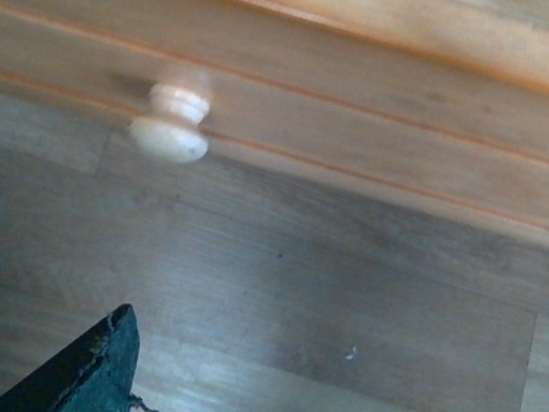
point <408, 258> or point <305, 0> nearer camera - point <305, 0>
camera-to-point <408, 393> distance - 48.7 centimetres
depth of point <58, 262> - 50.1 centimetres
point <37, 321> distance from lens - 49.2 centimetres
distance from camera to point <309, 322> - 49.6 centimetres
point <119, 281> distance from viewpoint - 49.9 centimetres
